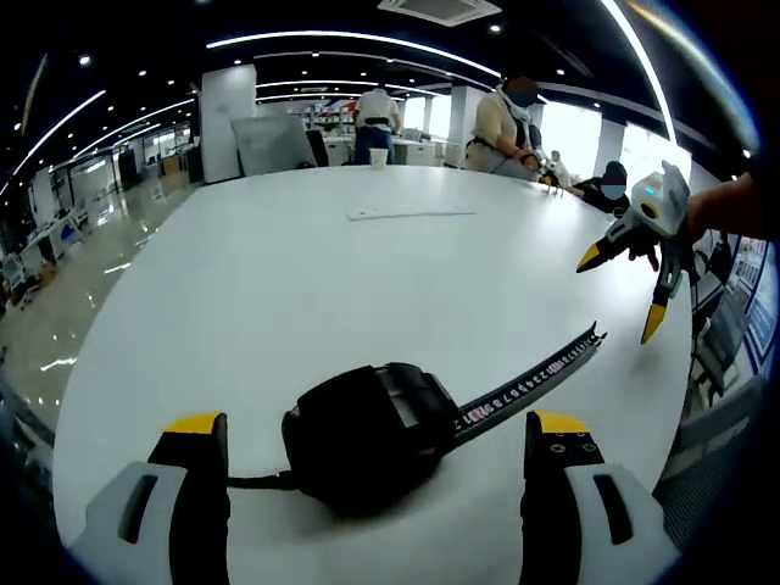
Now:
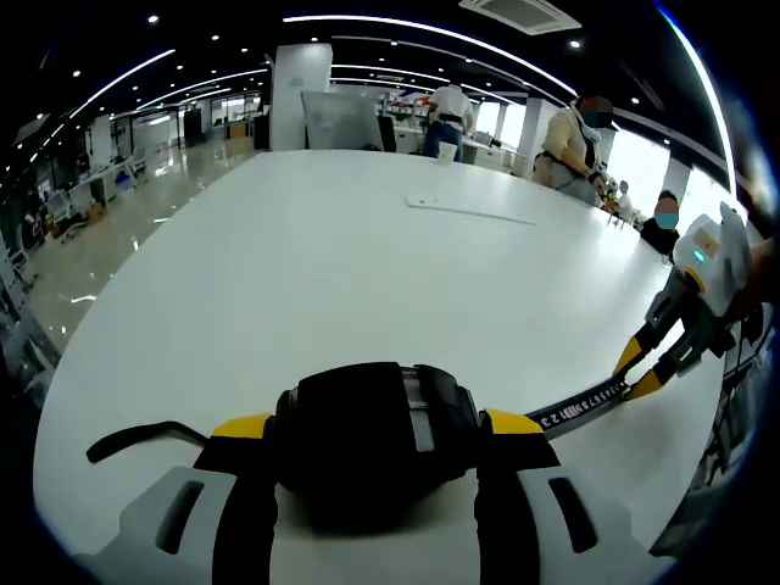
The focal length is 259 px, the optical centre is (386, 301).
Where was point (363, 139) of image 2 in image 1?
[296, 157]
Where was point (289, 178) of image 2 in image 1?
[233, 210]
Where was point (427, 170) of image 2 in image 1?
[363, 179]
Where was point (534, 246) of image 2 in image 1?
[478, 233]
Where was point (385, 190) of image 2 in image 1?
[327, 206]
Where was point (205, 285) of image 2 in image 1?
[179, 331]
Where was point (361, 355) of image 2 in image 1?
[342, 366]
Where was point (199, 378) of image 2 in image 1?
hidden
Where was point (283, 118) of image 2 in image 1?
[214, 148]
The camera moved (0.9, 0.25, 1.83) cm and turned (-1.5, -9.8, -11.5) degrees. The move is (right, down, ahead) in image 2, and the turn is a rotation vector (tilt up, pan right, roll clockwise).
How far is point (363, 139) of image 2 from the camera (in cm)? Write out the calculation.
In image 1: (296, 157)
Lens distortion: too large to triangulate
Depth by eye: about 109.4 cm
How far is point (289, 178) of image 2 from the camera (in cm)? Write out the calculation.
In image 1: (233, 210)
Lens distortion: too large to triangulate
Depth by eye: about 52.8 cm
